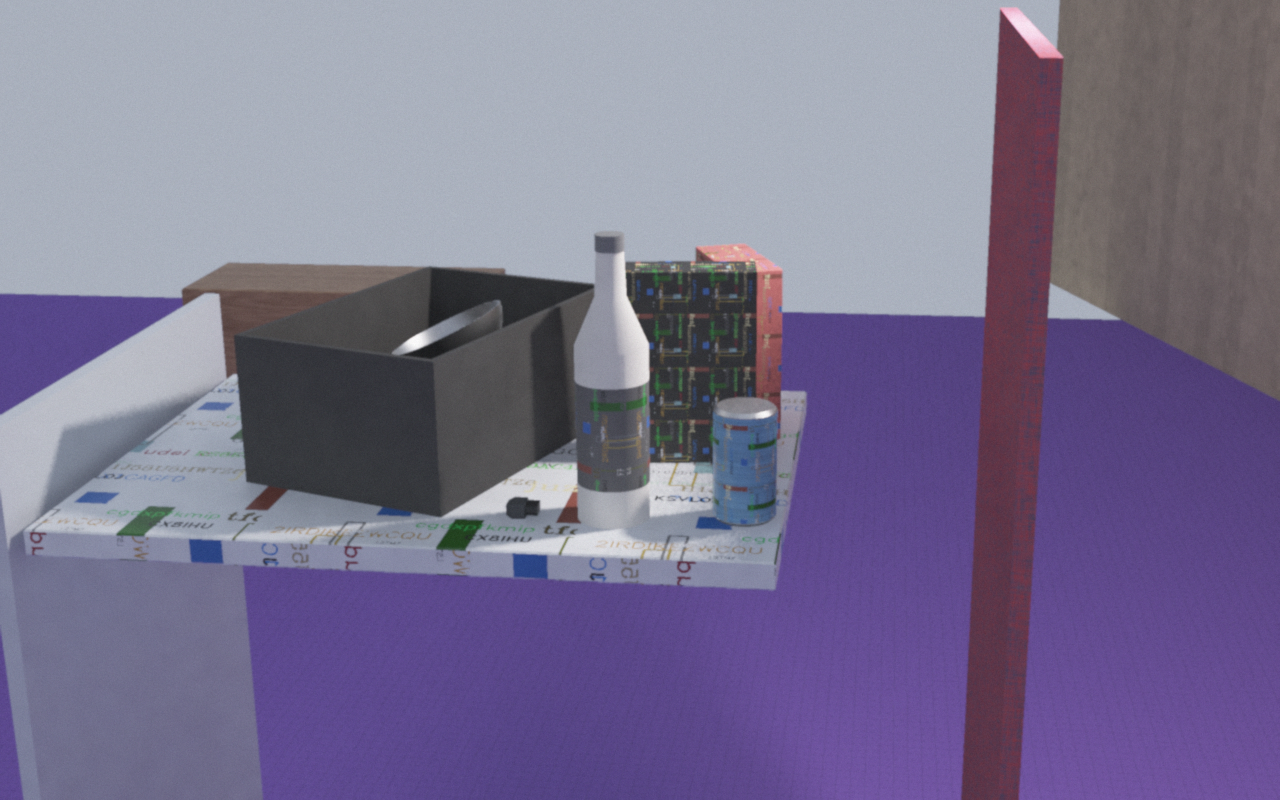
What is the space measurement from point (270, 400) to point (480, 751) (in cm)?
154.7

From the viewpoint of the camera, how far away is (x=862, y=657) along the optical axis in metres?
3.602

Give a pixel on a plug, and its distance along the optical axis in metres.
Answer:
(522, 507), 1.762 metres

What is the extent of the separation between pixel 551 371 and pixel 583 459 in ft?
0.791

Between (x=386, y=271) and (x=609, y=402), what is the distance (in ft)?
10.958

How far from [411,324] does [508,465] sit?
326 mm

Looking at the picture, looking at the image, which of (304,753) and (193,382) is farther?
(304,753)

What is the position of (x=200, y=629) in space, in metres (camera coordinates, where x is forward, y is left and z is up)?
(2.262, 0.589, -0.308)

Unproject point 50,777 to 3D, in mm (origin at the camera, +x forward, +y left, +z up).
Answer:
(1861, 650, -416)

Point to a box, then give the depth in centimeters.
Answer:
(694, 347), 189.3 centimeters

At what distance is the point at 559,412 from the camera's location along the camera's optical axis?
1.977 m

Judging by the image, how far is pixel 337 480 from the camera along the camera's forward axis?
5.993ft

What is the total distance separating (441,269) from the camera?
214.5 centimetres

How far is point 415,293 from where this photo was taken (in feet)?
6.980

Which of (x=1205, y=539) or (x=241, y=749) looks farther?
(x=1205, y=539)

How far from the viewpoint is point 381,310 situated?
2066 millimetres

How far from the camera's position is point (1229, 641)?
3655 millimetres

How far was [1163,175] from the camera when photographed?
234.10 inches

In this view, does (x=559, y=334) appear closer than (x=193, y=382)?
Yes
